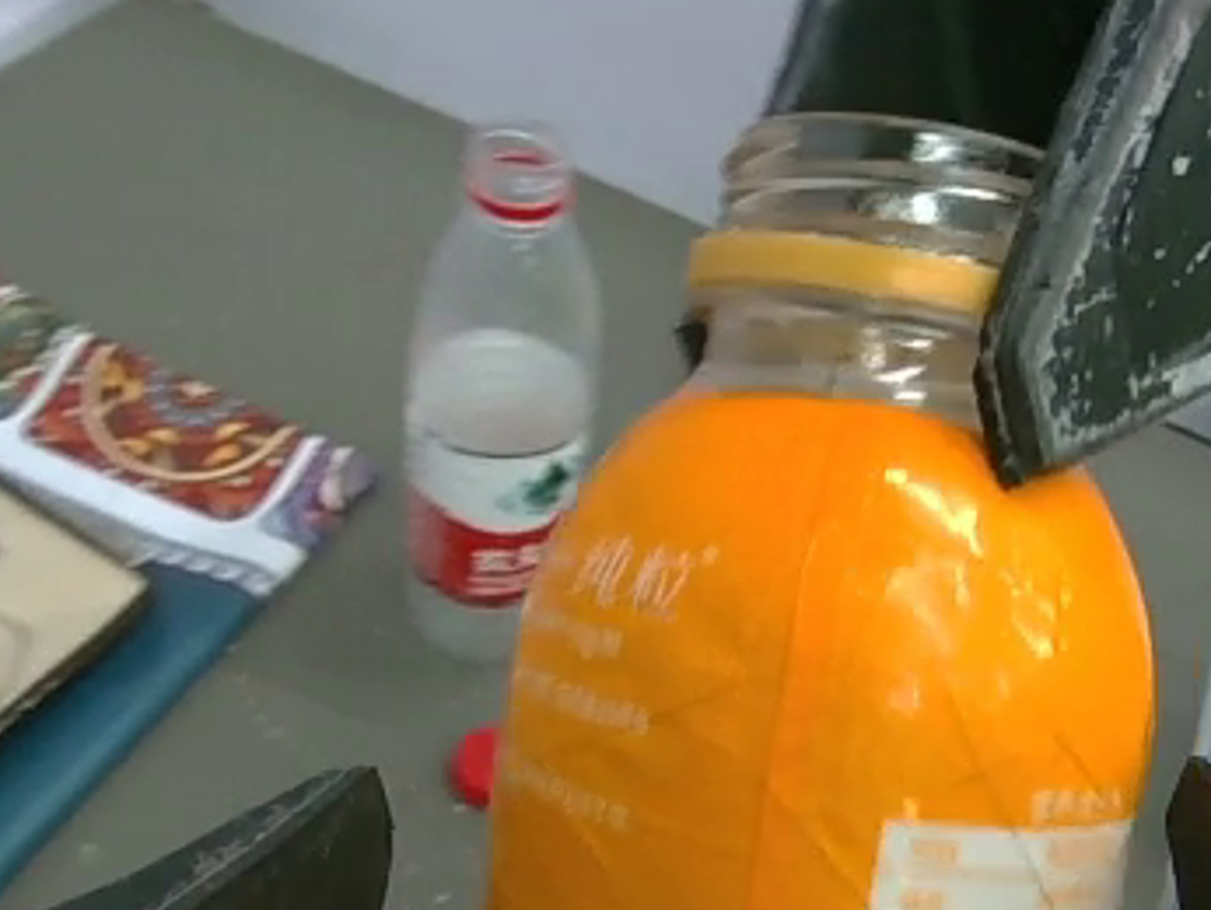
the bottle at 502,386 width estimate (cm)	6.3
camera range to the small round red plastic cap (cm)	52.0
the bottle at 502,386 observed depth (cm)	44.6
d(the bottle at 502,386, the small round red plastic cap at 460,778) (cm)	15.8
